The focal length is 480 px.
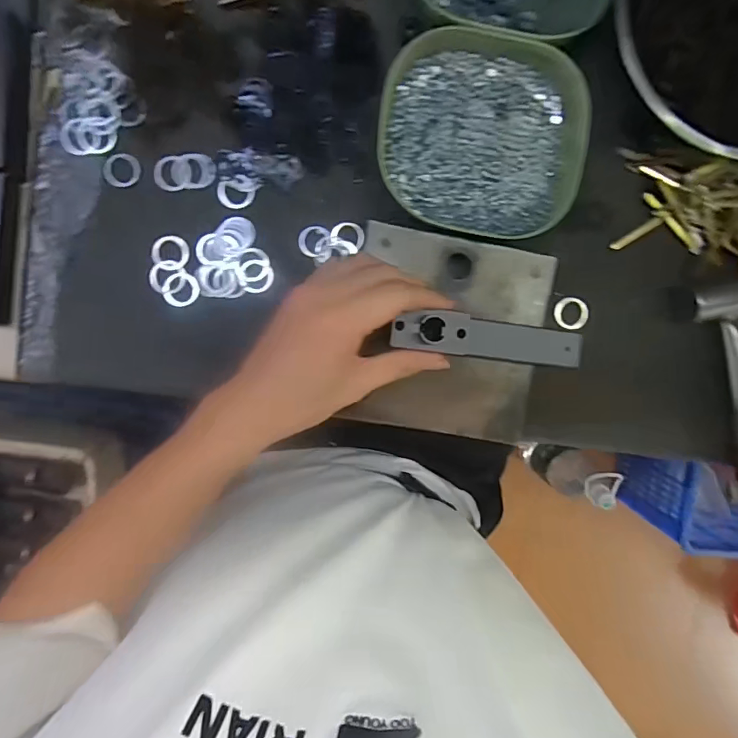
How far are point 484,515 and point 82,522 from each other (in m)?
0.43

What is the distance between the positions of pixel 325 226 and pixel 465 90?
0.15m

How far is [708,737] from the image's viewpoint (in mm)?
1189

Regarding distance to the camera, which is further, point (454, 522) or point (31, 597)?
point (454, 522)

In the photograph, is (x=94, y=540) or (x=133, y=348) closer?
(x=94, y=540)

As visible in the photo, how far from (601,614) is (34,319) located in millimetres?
1424

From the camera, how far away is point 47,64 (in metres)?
0.35

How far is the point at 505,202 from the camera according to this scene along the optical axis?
372 mm

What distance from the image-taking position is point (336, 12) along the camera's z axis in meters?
0.36

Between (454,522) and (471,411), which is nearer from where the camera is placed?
(471,411)

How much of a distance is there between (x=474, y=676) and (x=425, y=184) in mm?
329

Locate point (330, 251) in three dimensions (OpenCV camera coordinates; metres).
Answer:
(-0.030, -0.092, 0.375)

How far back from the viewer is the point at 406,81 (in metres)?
0.36

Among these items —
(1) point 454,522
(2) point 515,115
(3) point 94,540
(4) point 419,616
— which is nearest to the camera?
(4) point 419,616

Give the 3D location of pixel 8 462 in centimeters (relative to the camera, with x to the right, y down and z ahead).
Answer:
(-38.5, 10.0, 51.1)

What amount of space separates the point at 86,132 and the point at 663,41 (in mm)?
415

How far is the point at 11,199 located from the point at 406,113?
0.29 metres

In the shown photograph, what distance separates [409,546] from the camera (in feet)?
1.22

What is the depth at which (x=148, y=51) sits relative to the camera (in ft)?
1.16

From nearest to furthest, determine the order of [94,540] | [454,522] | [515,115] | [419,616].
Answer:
[419,616]
[94,540]
[515,115]
[454,522]

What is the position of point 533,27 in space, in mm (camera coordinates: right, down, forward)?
(125, -259, 362)

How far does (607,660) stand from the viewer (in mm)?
1248

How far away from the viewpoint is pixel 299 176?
36.7 cm
